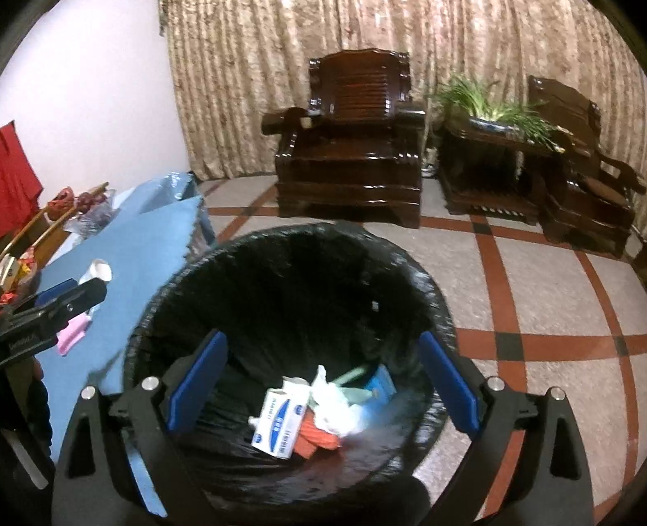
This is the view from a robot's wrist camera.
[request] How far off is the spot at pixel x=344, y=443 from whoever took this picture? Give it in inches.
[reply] 11.4
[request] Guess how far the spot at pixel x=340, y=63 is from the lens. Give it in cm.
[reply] 132.8
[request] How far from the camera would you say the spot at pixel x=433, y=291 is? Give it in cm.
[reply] 22.0
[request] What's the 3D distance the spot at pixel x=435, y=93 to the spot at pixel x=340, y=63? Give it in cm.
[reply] 68.4
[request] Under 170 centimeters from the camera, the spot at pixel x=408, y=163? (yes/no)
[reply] Yes.
